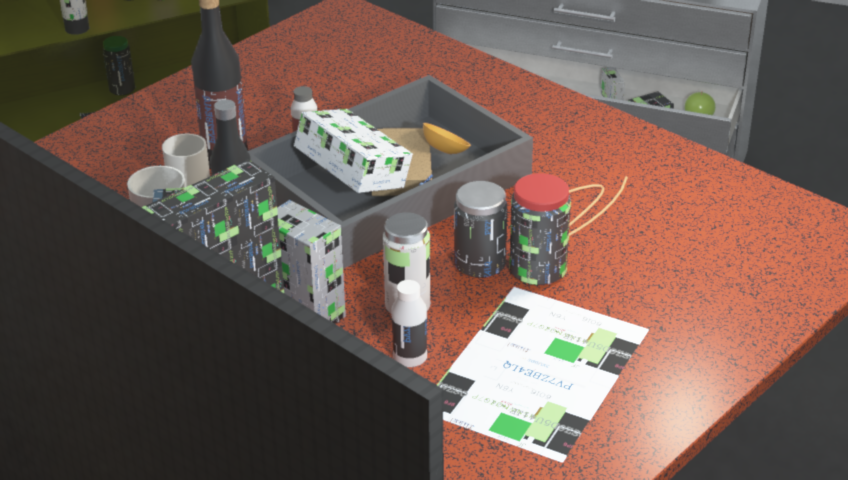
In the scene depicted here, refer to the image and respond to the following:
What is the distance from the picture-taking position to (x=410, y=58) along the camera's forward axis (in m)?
2.758

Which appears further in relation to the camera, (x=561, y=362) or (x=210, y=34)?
(x=210, y=34)

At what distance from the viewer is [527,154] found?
240.7 cm

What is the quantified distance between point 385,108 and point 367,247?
0.340 metres

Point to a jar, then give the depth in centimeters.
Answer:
(406, 255), 208.0 centimeters

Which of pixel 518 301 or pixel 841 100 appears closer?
pixel 518 301

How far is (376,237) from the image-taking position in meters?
2.265

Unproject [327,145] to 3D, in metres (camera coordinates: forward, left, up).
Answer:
(2.329, 0.149, 0.146)

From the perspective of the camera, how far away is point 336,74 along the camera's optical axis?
106.84 inches

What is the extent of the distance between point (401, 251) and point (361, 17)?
927 mm

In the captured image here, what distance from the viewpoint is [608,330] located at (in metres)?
2.127

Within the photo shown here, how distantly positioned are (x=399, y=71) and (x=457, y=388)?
857 mm

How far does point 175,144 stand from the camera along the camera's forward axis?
2391mm

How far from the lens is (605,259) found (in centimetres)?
226.1

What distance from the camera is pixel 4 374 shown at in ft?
6.830

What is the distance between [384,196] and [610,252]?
37.5cm

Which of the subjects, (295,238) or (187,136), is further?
(187,136)

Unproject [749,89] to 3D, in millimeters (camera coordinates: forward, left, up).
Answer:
(3569, -769, 356)
